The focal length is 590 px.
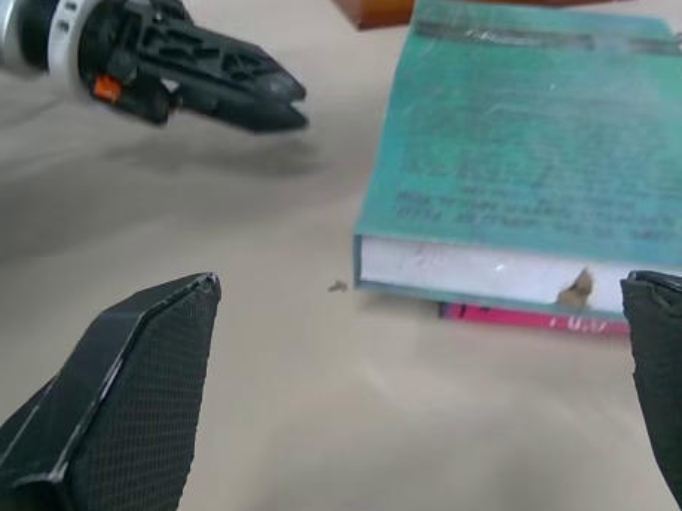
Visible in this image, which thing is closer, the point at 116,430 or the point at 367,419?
the point at 116,430

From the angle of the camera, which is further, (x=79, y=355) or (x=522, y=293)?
(x=522, y=293)

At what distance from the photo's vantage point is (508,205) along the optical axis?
23.3cm

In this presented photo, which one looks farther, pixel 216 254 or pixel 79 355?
pixel 216 254

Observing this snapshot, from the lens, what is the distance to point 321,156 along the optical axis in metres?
0.338

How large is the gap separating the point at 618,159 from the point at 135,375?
0.786 ft

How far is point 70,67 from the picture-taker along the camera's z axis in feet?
0.921

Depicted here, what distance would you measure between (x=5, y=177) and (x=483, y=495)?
29.3cm

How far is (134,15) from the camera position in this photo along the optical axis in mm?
283

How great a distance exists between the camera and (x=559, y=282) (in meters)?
0.221

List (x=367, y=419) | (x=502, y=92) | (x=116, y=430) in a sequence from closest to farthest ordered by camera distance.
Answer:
1. (x=116, y=430)
2. (x=367, y=419)
3. (x=502, y=92)

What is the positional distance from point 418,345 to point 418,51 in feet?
0.571

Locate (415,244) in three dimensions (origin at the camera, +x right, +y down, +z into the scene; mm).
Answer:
(28, -4, 222)

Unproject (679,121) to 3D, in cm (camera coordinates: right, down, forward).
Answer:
(16.3, -6.5, 27.2)

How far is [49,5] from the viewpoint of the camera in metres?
0.281

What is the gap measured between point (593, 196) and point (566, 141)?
0.040 meters

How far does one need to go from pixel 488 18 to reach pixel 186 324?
0.332m

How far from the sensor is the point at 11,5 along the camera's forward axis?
27.5cm

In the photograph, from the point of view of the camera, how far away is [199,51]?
287 millimetres

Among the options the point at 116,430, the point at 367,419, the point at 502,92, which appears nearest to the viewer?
the point at 116,430

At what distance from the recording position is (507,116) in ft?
0.922

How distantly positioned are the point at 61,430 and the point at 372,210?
0.591 feet

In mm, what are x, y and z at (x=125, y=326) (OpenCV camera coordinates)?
(-27, 9, 75)
